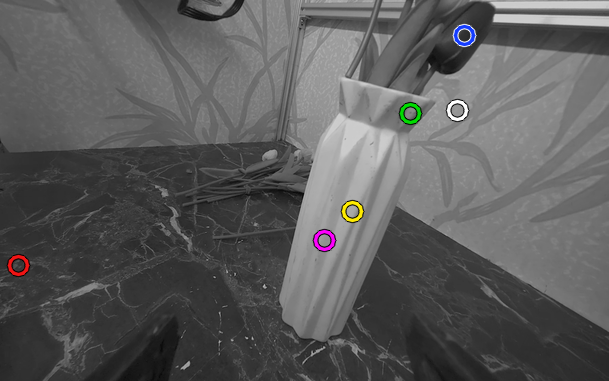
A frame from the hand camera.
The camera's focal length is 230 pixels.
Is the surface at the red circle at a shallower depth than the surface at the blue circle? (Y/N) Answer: N
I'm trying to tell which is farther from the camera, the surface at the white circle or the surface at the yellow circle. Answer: That's the surface at the white circle.
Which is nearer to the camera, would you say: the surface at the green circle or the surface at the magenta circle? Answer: Going with the surface at the green circle.
